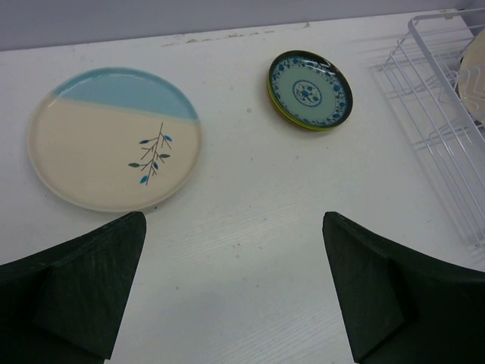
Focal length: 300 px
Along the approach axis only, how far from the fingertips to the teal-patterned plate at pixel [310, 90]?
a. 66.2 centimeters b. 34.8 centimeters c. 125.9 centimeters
b

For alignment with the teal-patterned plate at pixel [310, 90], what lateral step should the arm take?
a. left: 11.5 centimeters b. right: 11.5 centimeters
b

